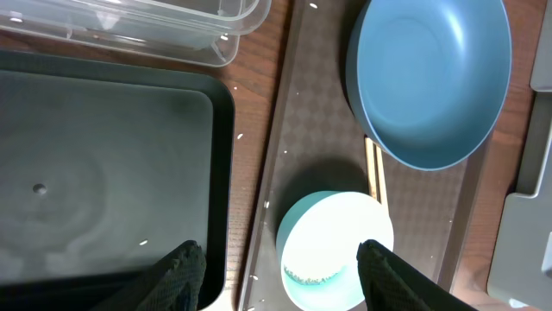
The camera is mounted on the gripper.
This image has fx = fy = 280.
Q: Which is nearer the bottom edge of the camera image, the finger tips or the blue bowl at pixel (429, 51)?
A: The finger tips.
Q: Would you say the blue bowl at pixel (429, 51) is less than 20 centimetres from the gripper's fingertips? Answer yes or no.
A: No.
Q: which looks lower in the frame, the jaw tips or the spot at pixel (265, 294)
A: The spot at pixel (265, 294).
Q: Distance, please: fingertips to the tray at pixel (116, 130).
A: 18.4 centimetres.
